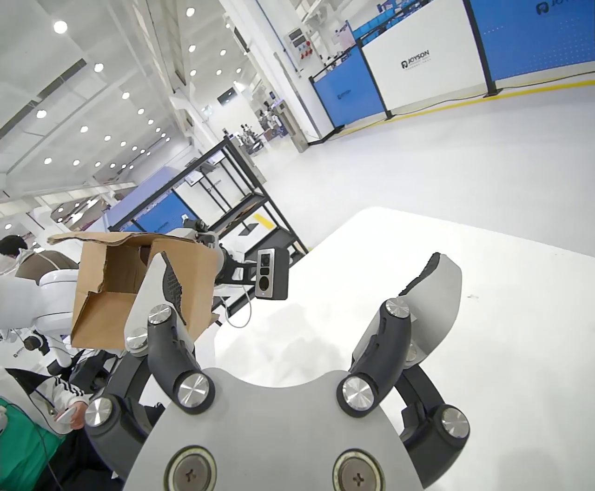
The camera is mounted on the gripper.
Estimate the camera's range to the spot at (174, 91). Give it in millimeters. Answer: Approx. 4535 mm.
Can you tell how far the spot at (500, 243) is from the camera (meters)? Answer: Approx. 0.341 m.
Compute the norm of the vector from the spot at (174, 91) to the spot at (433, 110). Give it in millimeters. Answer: Approx. 4838 mm.
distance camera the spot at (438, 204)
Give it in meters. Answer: Approx. 1.413 m.
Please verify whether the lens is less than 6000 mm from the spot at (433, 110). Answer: Yes.
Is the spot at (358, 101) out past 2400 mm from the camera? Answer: Yes.
